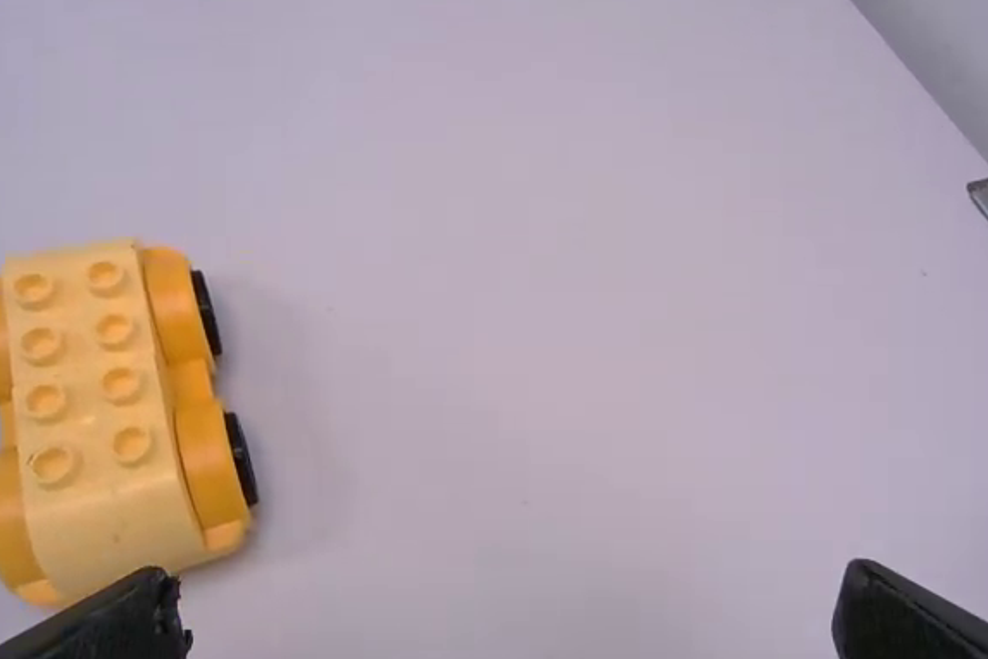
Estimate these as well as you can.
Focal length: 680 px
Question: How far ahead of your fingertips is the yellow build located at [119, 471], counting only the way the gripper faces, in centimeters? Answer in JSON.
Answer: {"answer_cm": 5.5}

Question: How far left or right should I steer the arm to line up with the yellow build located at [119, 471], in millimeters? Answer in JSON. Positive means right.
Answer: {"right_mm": -88}

